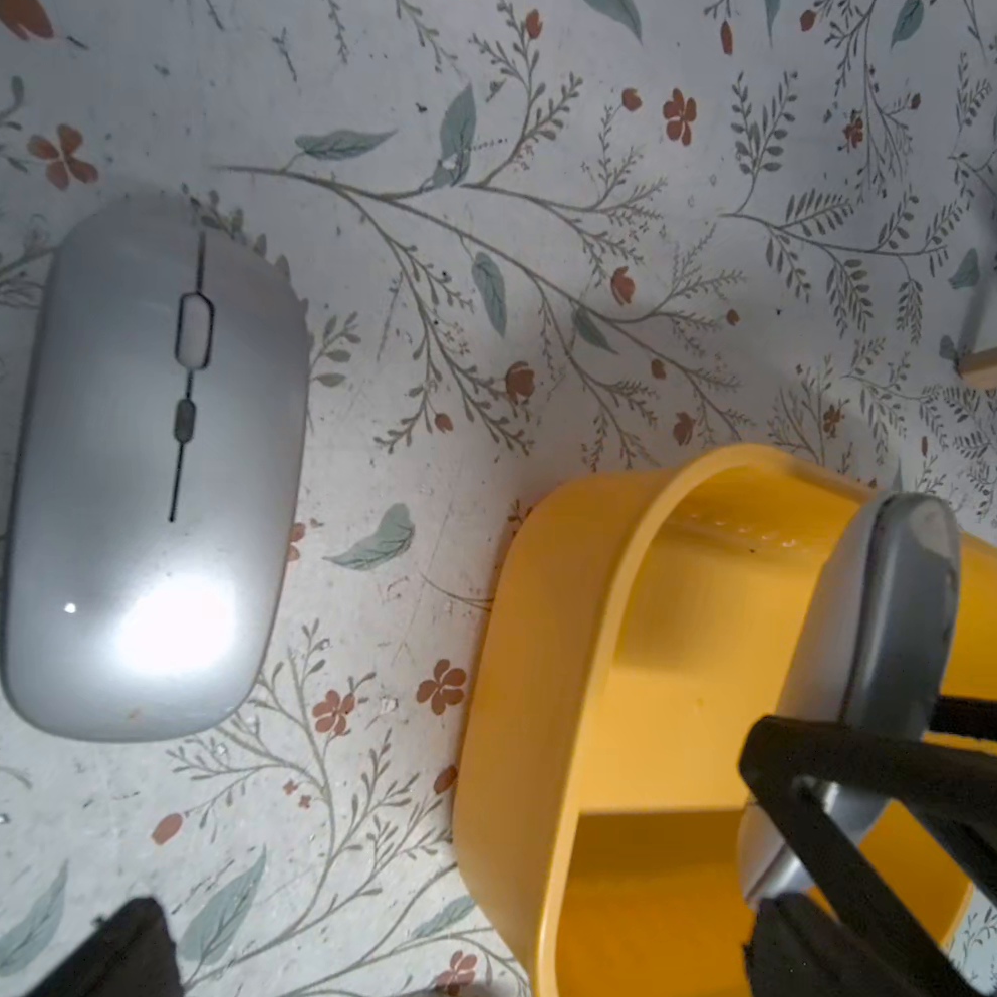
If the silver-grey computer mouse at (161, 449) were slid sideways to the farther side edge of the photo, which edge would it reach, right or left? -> Right
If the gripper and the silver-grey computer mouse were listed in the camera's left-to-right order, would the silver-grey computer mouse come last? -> No
